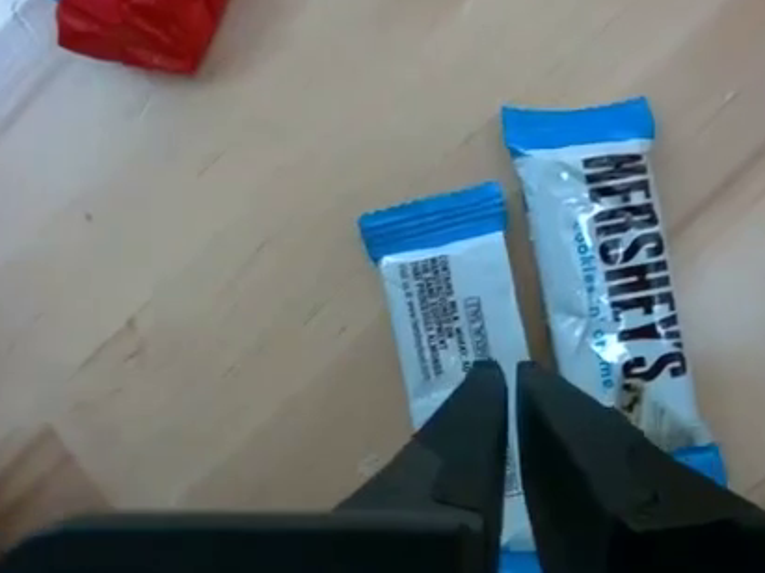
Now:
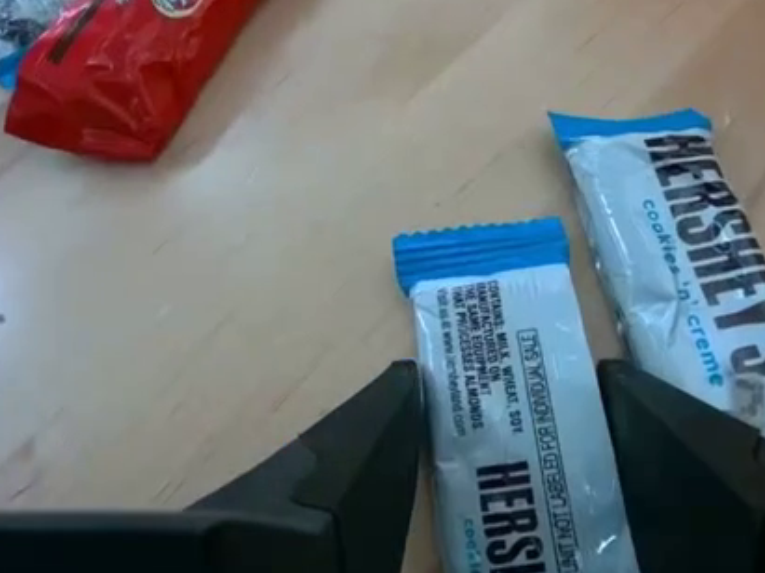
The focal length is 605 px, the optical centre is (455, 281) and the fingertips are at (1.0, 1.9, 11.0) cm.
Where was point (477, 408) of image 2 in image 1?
[437, 360]
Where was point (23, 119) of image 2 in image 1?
[72, 35]
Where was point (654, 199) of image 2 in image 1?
[583, 222]
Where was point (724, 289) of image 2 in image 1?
[629, 307]
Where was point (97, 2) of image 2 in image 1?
out of view
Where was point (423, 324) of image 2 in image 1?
[391, 292]
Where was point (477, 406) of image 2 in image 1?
[437, 358]
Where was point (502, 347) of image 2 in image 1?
[453, 312]
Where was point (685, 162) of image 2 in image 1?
[617, 184]
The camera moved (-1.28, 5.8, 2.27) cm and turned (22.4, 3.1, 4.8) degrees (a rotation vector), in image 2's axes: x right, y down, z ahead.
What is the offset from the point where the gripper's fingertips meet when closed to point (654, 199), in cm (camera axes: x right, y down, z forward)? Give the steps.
Same point in image 1: (583, 222)
Lens distortion: small
Corrected for the turn = (583, 222) rotated by (-22.4, -3.1, -4.8) degrees = (557, 453)
Shift in y = 453 − 199 = 254 px
Pixels from centre = 453 − 281 = 172 px
Depth = (focal length × move down − pixels from centre × move ahead) ÷ shift = (605 × 5.8 − 172 × 2.27) ÷ 254 = (3509 − 390.44) ÷ 254 = 3118.56 ÷ 254 = 12.3 cm
Right of the camera = (x − centre x) × depth ÷ focal length = (654 − 455) × 12.3 ÷ 605 = 4.0 cm
Down from the camera = (y − centre y) × depth ÷ focal length = (199 − 281) × 12.3 ÷ 605 = -1.7 cm
Offset = (right, down, depth) − fingertips = (4.0, -1.7, 12.3) − (1.0, 1.9, 11.0) = (3.0, -3.6, 1.3) cm
Between the fingers? no
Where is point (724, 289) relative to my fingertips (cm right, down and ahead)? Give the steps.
Same point in image 1: (629, 307)
Lens distortion: small
Corrected for the turn = (629, 307) rotated by (-22.4, -3.1, -4.8) degrees = (621, 543)
Shift in y = 543 − 289 = 254 px
Pixels from centre = 543 − 281 = 262 px
Depth = (focal length × move down − pixels from centre × move ahead) ÷ shift = (605 × 5.8 − 262 × 2.27) ÷ 254 = (3509 − 594.74) ÷ 254 = 2914.26 ÷ 254 = 11.5 cm
Right of the camera = (x − centre x) × depth ÷ focal length = (724 − 455) × 11.5 ÷ 605 = 5.1 cm
Down from the camera = (y − centre y) × depth ÷ focal length = (289 − 281) × 11.5 ÷ 605 = 0.2 cm
Offset = (right, down, depth) − fingertips = (5.1, 0.2, 11.5) − (1.0, 1.9, 11.0) = (4.1, -1.7, 0.5) cm
Between the fingers? maybe
